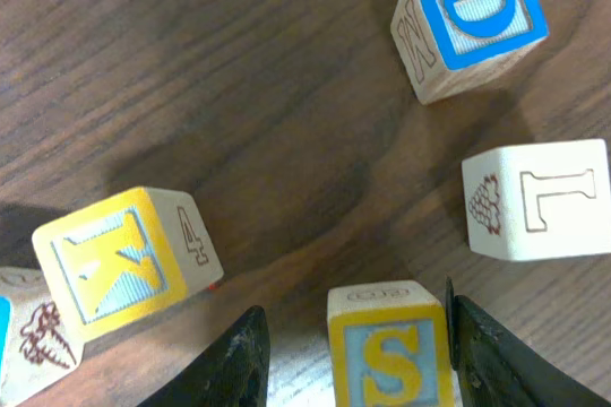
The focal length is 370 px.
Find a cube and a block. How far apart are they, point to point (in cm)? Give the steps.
Cube: pixel (539, 199), depth ≈ 9.6 cm
Block: pixel (385, 315), depth ≈ 9.2 cm
Offset in the image plane ≈ 5.0 cm
Depth offset = 9.6 - 9.2 = 0.4 cm
Straight-line distance = √(offset in the image plane² + depth offset²) = √(5.0² + 0.4²) = 5.0 cm
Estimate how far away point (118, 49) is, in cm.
12.2
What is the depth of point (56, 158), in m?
0.119
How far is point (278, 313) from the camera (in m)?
0.121
